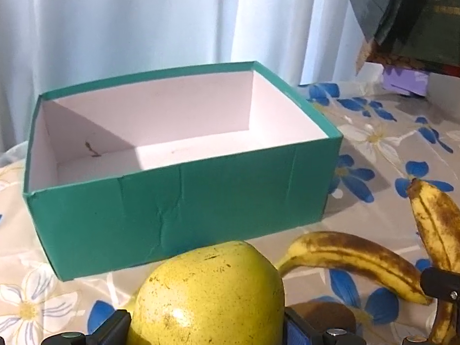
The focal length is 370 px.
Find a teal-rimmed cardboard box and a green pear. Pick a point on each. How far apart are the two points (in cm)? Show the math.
Teal-rimmed cardboard box: pixel (160, 177), depth: about 28.7 cm
Green pear: pixel (204, 337), depth: about 11.2 cm
Difference across the image: about 8.0 cm
Depth difference = 28.7 - 11.2 = 17.5 cm
Total distance = sqrt(difference across the image^2 + depth difference^2) = sqrt(8.0^2 + 17.5^2) = 19.2 cm
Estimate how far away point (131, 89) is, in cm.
43.6
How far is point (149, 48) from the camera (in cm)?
54.8
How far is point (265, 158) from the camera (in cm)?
30.8
